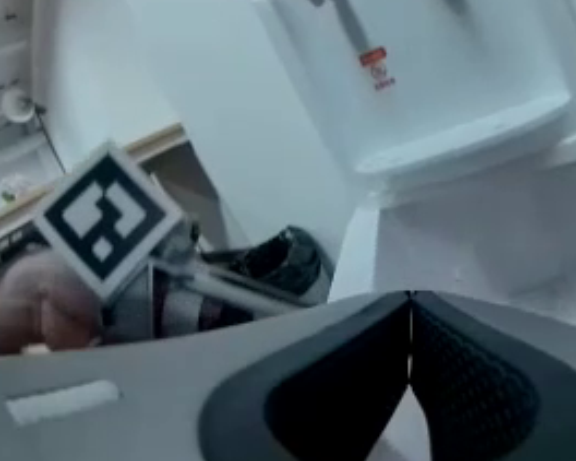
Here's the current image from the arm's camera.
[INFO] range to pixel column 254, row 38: 0.610 m
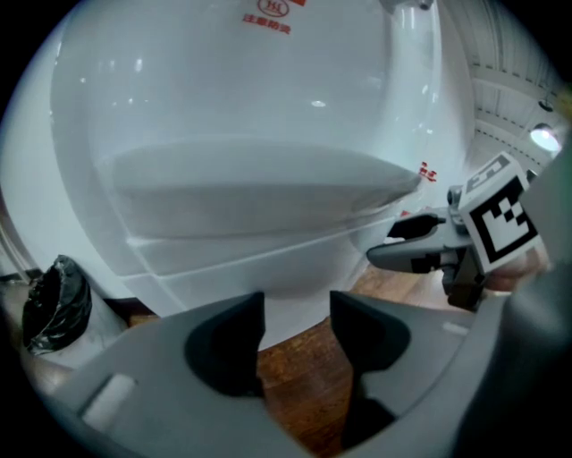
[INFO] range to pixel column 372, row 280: 0.501 m
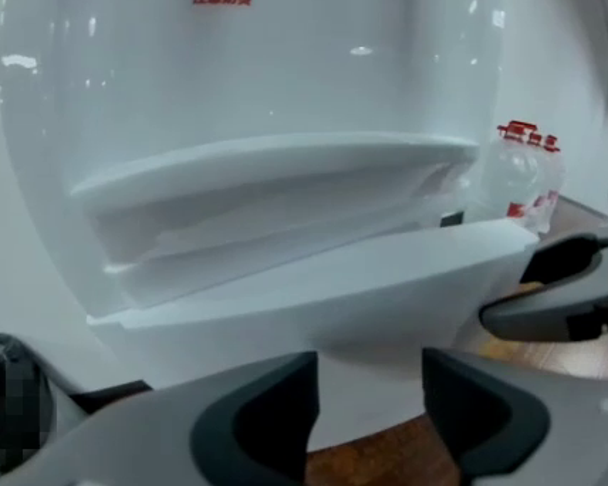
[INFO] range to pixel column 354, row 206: 0.092 m
